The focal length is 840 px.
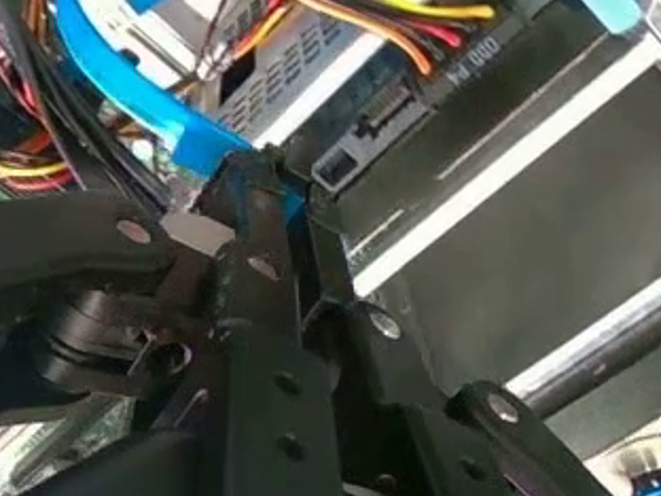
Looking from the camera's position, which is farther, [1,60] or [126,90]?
[1,60]

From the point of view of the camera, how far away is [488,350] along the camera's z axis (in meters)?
0.246

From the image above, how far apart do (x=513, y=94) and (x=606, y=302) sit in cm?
5.2

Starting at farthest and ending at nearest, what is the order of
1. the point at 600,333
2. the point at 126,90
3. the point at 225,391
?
the point at 600,333 > the point at 126,90 > the point at 225,391

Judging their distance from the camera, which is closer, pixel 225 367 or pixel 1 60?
pixel 225 367

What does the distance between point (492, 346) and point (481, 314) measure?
1.6 cm

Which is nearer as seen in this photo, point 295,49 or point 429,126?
point 429,126

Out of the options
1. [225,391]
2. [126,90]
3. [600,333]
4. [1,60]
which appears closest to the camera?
[225,391]

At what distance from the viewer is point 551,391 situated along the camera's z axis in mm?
197

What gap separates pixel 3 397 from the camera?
97mm

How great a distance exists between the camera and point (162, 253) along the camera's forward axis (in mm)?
113

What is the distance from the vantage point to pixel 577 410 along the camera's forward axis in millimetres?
194

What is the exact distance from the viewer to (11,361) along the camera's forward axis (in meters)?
0.100

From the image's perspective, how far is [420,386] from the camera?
0.117 meters

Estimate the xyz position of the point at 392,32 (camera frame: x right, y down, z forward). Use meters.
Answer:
(0.012, -0.041, 0.164)

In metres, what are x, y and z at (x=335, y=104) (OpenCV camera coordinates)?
(0.001, -0.030, 0.181)

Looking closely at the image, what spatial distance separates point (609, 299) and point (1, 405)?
0.156 meters

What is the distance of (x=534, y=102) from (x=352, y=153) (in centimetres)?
3.8

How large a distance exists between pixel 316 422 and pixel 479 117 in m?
0.108

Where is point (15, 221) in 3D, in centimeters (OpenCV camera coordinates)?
(-3.7, -0.3, 9.6)

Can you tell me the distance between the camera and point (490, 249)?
0.904ft

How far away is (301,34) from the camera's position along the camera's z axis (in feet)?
0.704

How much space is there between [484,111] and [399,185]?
0.023 m
